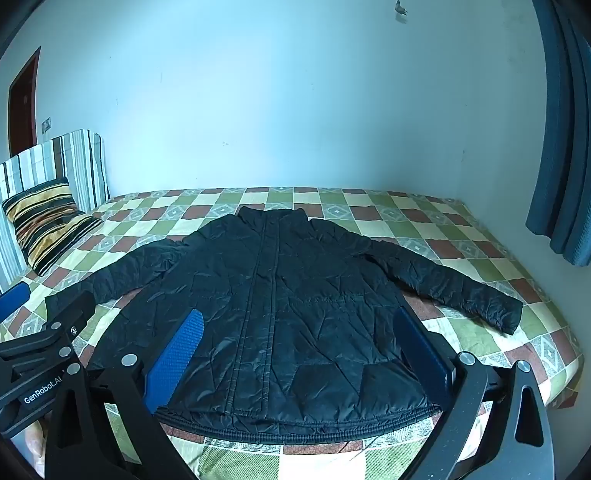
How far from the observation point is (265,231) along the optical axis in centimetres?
65.0

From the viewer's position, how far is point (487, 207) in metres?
0.733

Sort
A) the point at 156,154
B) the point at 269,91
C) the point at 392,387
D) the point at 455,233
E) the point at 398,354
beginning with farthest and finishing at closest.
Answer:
1. the point at 156,154
2. the point at 269,91
3. the point at 455,233
4. the point at 398,354
5. the point at 392,387

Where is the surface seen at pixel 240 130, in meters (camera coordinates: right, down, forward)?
(-0.234, -0.468, 0.911)

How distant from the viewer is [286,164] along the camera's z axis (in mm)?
977

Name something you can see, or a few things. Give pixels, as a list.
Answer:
- curtain (568, 141)

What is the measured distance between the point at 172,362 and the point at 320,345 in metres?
0.293

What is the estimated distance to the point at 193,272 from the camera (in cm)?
48.2

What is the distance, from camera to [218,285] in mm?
448

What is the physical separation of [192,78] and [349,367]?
115.2cm

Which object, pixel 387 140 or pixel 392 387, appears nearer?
pixel 392 387

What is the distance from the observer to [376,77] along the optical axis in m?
0.762

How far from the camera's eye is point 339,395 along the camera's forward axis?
0.257m

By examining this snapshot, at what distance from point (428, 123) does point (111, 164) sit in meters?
1.644

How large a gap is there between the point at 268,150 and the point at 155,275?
2.278 ft

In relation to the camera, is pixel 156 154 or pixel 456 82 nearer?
pixel 456 82

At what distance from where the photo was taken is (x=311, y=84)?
803 millimetres

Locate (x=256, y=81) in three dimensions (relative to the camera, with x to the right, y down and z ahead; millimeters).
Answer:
(-162, -654, 802)
